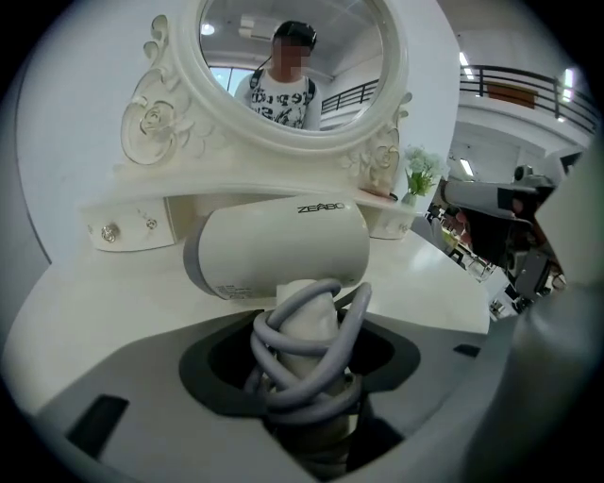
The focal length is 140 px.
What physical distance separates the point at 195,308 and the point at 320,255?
138mm

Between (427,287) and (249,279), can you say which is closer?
(249,279)

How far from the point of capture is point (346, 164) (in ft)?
1.033

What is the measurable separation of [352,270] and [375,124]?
37.9cm

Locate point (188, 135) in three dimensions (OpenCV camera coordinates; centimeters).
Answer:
(-19.7, -18.6, 17.5)

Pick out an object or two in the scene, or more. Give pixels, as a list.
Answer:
- grey cord [307, 350]

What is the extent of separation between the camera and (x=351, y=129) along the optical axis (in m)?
0.257

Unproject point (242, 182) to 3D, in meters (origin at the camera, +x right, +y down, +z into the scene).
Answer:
(-0.075, -0.075, 0.167)

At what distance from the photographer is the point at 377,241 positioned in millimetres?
319

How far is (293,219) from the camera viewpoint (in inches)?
3.15

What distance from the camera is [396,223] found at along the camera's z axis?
1.028ft

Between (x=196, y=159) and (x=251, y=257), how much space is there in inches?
10.16

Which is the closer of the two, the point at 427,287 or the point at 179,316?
the point at 179,316

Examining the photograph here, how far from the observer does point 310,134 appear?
0.239 metres

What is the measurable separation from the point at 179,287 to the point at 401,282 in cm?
32.4

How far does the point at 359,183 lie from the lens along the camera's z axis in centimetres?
35.7

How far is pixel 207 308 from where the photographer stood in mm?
122
